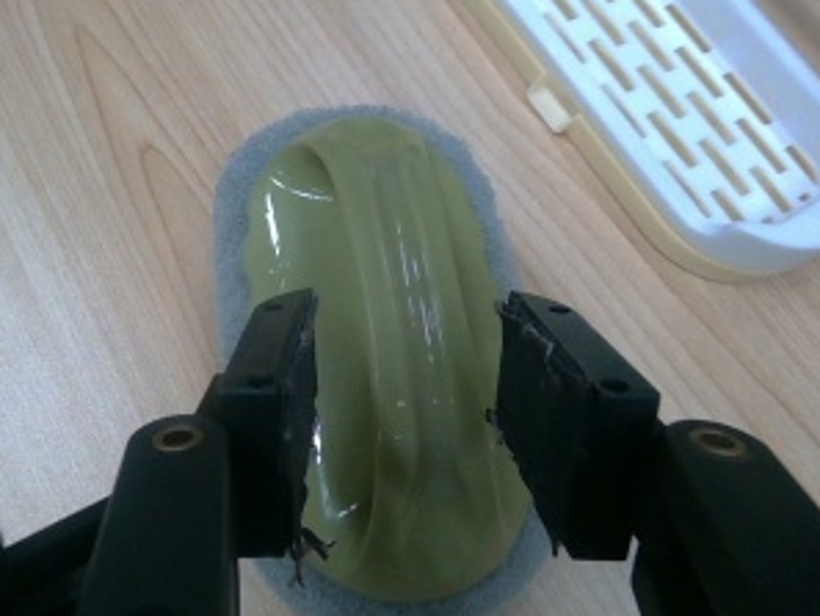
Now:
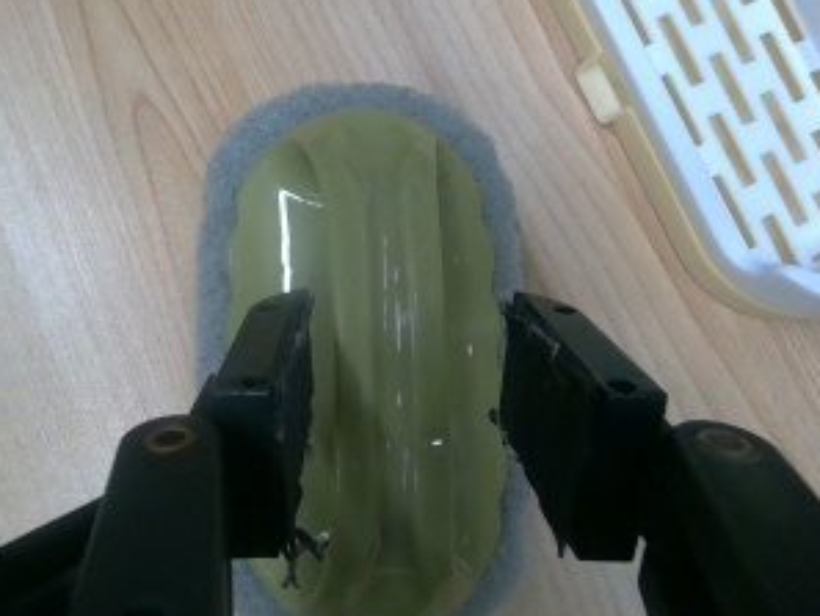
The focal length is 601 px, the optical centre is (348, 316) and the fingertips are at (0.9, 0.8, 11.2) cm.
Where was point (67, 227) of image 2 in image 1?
[84, 261]
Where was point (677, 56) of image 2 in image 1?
[610, 70]
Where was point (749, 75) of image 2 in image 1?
[673, 81]
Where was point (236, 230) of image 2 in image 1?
[248, 236]
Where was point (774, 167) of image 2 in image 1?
[711, 150]
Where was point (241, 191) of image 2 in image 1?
[250, 201]
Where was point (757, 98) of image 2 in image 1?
[684, 97]
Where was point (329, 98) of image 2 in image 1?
[319, 118]
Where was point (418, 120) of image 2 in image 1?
[403, 126]
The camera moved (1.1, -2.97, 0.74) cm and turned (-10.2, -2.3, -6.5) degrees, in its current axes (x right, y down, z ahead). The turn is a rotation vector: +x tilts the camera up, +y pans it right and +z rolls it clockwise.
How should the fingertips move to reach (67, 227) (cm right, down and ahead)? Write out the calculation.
Same point in image 1: (84, 261)
Lens distortion: small
Without the rotation = (84, 261) rotated by (10.2, 2.3, 6.5) degrees = (117, 123)
Disparity in y = 123 − 227 = -104 px
Pixels from centre = 123 − 316 = -193 px
Depth = (focal length × move down − pixels from centre × move ahead) / disparity = (601 × (-2.97) − (-193) × 0.74) / (-104) = (-1784.97 − (-142.82)) / (-104) = -1642.15 / (-104) = 15.8 cm
Right of the camera = (x − centre x) × depth / focal length = (67 − 348) × 15.8 / 601 = -7.4 cm
Down from the camera = (y − centre y) × depth / focal length = (227 − 316) × 15.8 / 601 = -2.3 cm
Offset = (right, down, depth) − fingertips = (-7.4, -2.3, 15.8) − (0.9, 0.8, 11.2) = (-8.3, -3.1, 4.6) cm
Between the fingers? no
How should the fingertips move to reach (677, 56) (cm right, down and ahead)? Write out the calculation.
Same point in image 1: (610, 70)
Lens distortion: small
Without the rotation = (610, 70) rotated by (10.2, 2.3, 6.5) degrees = (701, -35)
Disparity in y = -35 − 56 = -91 px
Pixels from centre = -35 − 316 = -351 px
Depth = (focal length × move down − pixels from centre × move ahead) / disparity = (601 × (-2.97) − (-351) × 0.74) / (-91) = (-1784.97 − (-259.74)) / (-91) = -1525.23 / (-91) = 16.8 cm
Right of the camera ≈ 9.4 cm
Down from the camera ≈ -7.3 cm
Offset = (right, down, depth) − fingertips = (9.4, -7.3, 16.8) − (0.9, 0.8, 11.2) = (8.5, -8.1, 5.6) cm
Between the fingers? no
